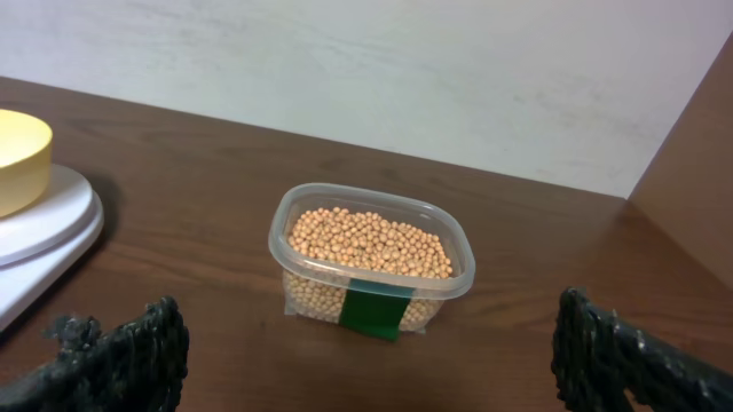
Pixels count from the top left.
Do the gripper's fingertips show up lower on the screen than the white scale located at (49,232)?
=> Yes.
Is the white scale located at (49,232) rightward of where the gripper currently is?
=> no
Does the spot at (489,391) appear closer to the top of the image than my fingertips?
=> No.
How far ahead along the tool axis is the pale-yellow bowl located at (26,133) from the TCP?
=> Looking down the gripper's axis, the fingertips are behind the pale-yellow bowl by 22.4 cm.
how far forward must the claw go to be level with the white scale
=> The approach depth from the fingertips to the white scale is about 16.5 cm.
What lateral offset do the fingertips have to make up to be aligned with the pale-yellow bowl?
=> The TCP must translate sideways to align with the pale-yellow bowl, by 27.7 cm left.
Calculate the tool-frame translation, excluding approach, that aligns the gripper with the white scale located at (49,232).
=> The alignment correction needed for the white scale located at (49,232) in the gripper's own frame is 23.3 cm left and 6.1 cm down.
